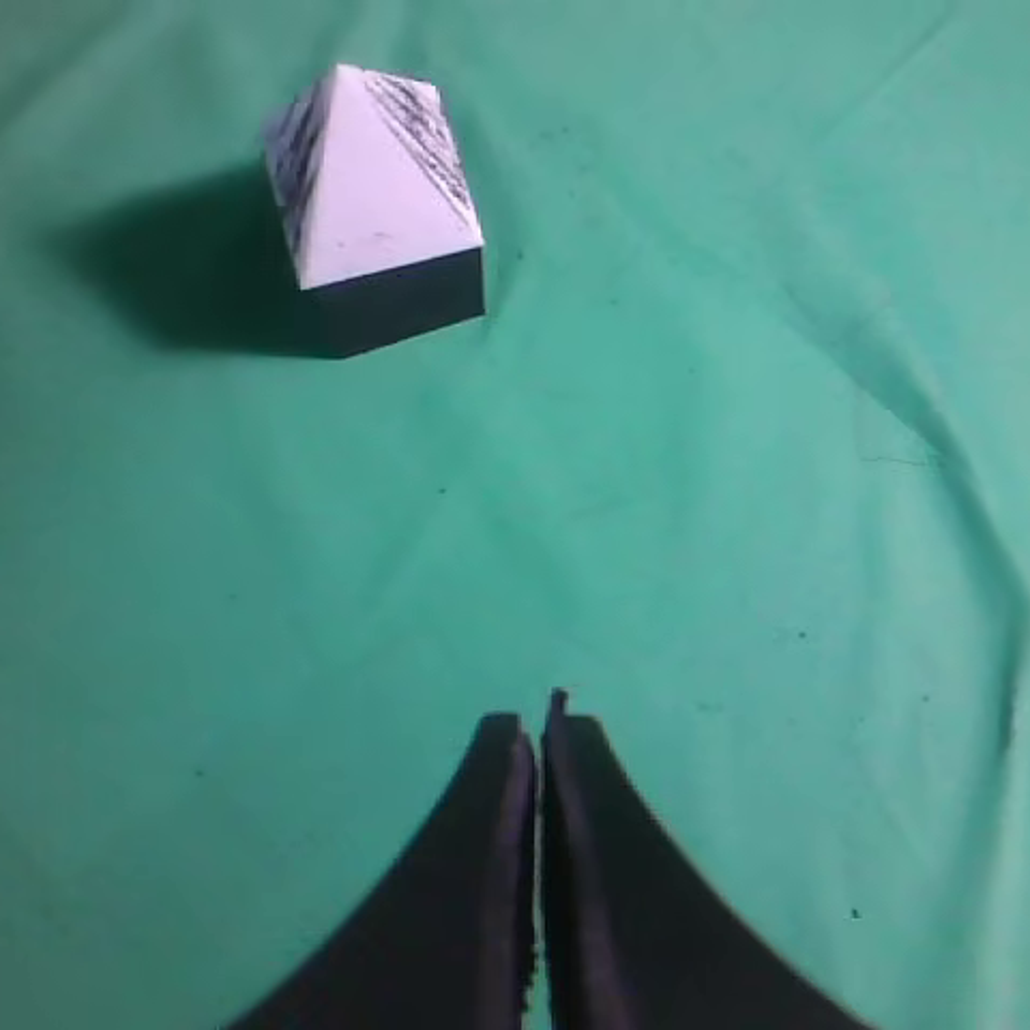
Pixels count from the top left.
1. What's the minimum gripper opening that fits around the pyramid at [368, 192]?
The pyramid at [368, 192]: about 5.9 centimeters.
2. The pyramid at [368, 192] — depth?
Approximately 31.4 centimeters.
3. Tell me how far into the scene the cube at [395, 301] sits, measured from the camera.
Maybe 35.5 centimeters.
